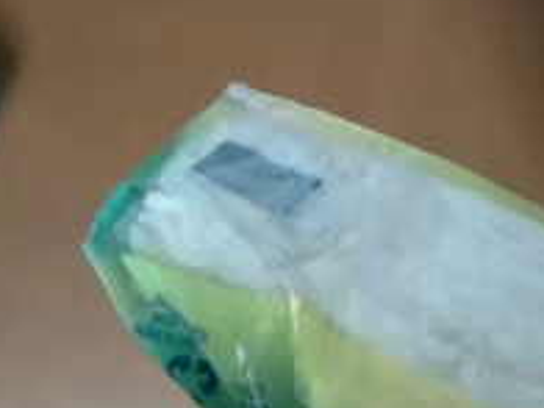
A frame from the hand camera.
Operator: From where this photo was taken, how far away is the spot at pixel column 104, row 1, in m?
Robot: ~0.271 meters
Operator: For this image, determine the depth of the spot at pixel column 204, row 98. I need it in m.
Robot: ~0.266 meters
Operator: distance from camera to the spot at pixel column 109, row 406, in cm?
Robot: ~26.5 centimeters
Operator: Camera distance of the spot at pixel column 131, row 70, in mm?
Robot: ~269 millimeters
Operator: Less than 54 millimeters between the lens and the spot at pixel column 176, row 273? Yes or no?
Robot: No
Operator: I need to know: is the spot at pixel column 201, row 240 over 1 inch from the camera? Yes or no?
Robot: Yes
